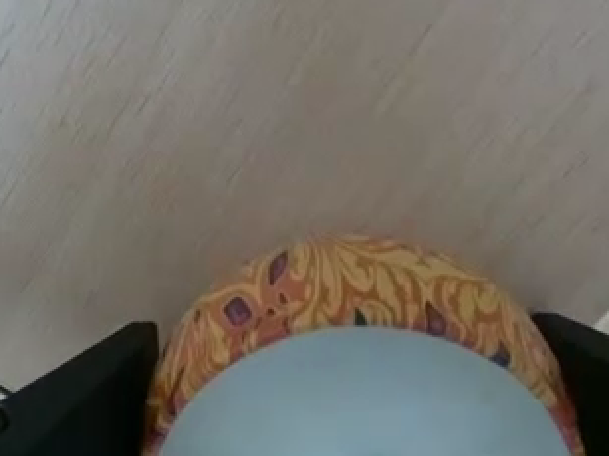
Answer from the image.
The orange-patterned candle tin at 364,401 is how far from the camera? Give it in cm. ~7 cm
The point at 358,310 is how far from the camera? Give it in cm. ~8 cm
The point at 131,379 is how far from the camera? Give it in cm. ~9 cm
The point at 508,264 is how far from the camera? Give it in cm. ~11 cm
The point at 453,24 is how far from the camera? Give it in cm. ~9 cm
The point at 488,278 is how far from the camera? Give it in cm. ~11 cm
